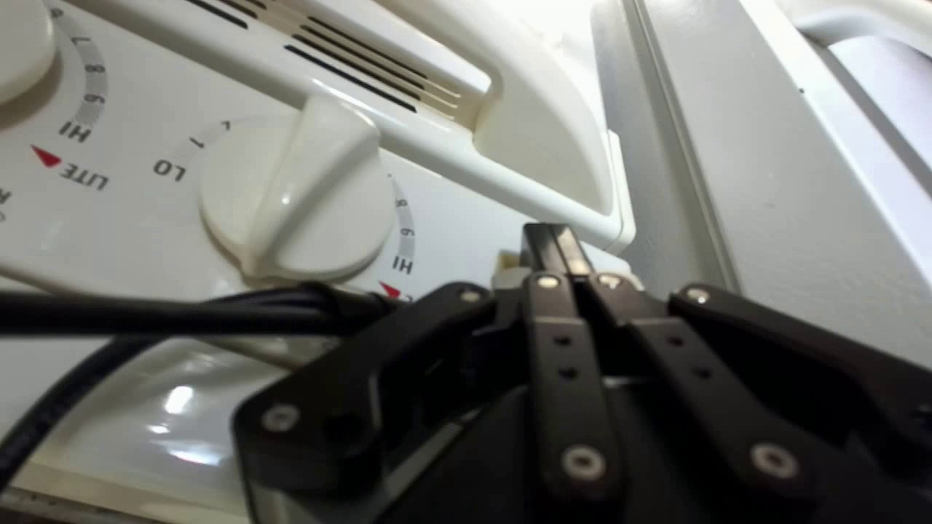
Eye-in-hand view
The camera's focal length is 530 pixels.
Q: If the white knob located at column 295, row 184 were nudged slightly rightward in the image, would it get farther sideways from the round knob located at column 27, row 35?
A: Yes.
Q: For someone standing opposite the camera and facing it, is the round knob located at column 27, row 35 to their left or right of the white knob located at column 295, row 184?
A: Right.
